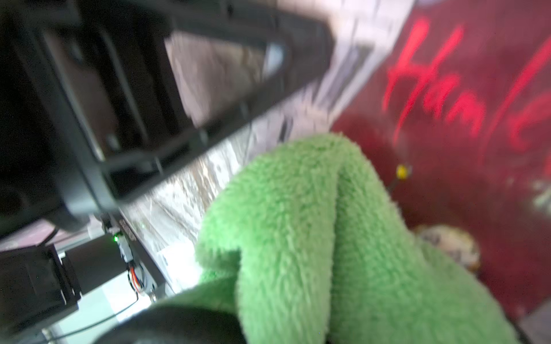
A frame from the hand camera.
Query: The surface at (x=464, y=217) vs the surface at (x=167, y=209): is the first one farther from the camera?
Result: no
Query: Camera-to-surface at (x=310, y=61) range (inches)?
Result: 2.8 inches, roughly.
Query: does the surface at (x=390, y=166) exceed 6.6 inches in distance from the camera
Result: no
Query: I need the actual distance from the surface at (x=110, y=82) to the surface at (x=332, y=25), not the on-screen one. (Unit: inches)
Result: 3.0 inches or so.
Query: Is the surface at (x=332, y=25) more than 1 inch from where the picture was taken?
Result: yes
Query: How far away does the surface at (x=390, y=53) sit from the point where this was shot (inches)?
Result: Depth: 2.5 inches.
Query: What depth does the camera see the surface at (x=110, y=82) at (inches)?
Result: I'd estimate 2.4 inches.
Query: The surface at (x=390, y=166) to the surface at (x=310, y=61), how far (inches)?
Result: Straight line: 1.8 inches.
